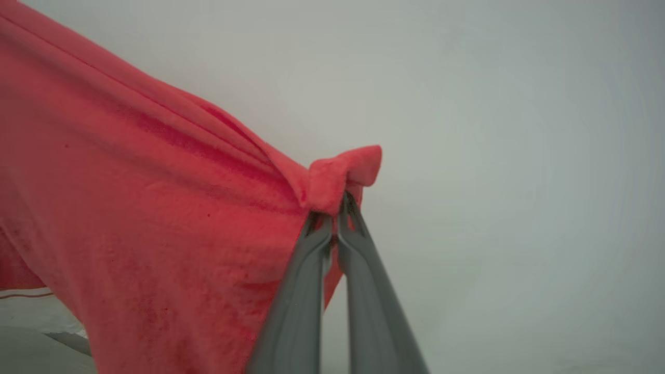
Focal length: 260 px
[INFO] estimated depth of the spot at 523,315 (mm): 308
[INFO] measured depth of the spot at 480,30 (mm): 217
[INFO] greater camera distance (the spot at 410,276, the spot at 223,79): spot at 410,276
